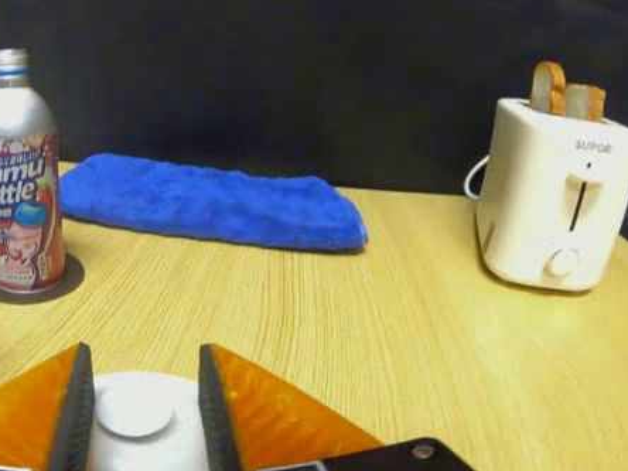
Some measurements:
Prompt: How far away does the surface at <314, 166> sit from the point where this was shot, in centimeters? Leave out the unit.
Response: 56.2

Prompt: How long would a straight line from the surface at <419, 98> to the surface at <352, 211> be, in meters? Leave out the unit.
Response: 0.177

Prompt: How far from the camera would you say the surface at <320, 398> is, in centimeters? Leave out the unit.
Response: 24.3

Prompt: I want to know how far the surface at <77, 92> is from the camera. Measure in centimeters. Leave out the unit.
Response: 50.8

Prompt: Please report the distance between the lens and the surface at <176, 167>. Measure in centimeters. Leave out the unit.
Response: 51.4

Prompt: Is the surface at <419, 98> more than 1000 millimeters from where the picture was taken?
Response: no

